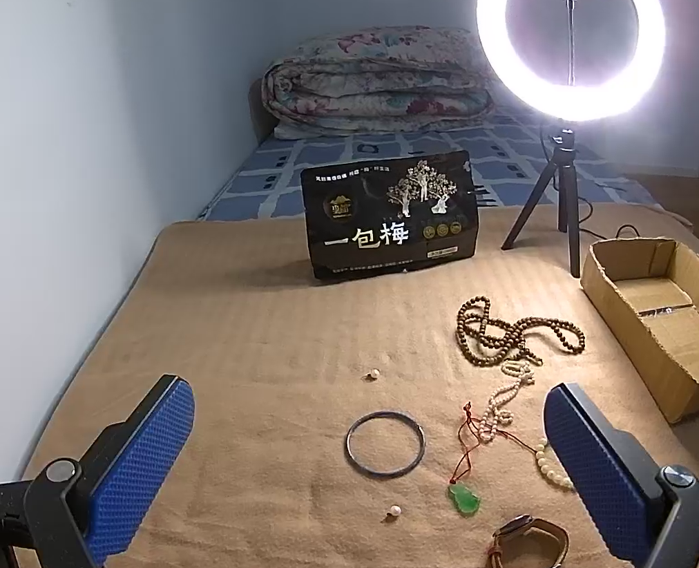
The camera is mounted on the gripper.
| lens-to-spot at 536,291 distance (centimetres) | 52.1 |
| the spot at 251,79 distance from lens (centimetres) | 117.5 |
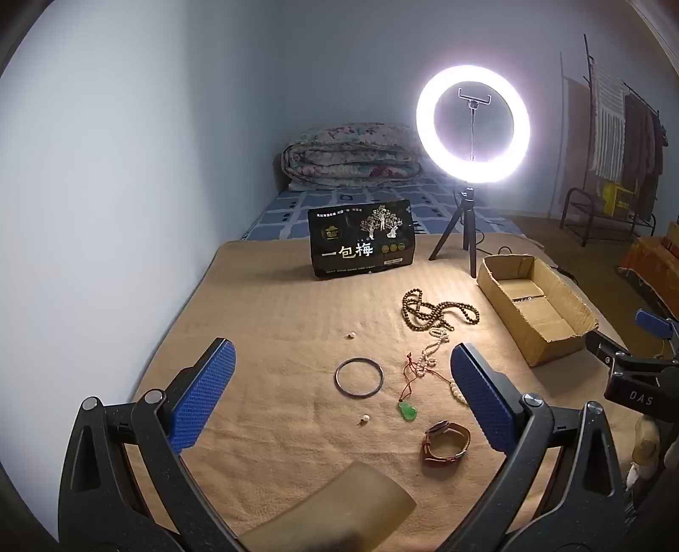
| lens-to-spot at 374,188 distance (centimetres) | 125.9 |
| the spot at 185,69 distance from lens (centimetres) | 41.7 |
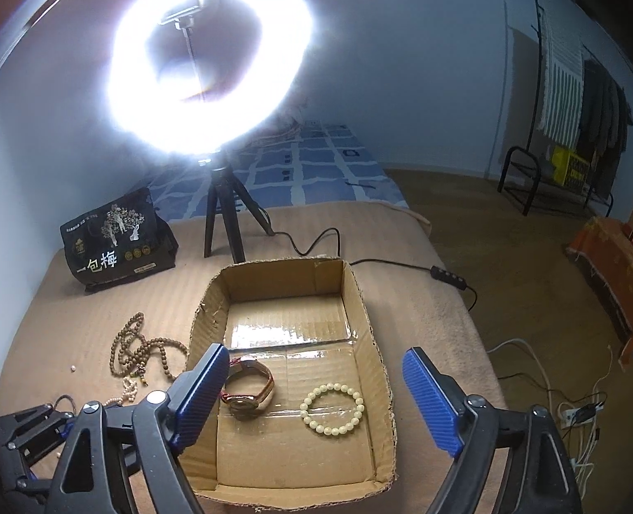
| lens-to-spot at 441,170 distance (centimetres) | 163.3 |
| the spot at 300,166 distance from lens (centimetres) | 78.2 |
